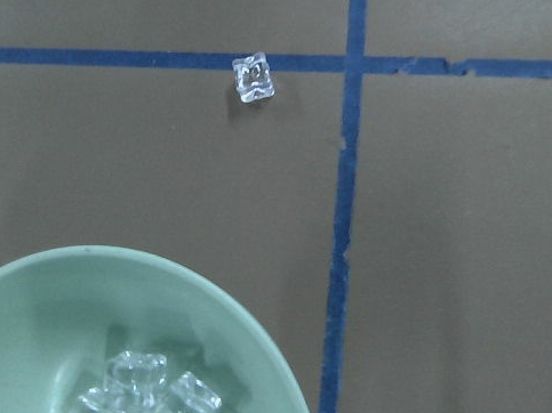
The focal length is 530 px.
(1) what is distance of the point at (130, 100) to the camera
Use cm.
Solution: 30.3 centimetres
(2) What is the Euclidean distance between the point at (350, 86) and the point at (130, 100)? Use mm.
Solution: 125 millimetres
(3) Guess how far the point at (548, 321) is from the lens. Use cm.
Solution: 26.2 centimetres
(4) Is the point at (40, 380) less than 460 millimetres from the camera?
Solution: yes
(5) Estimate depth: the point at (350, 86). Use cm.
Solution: 28.8 centimetres
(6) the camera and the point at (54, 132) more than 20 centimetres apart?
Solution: yes
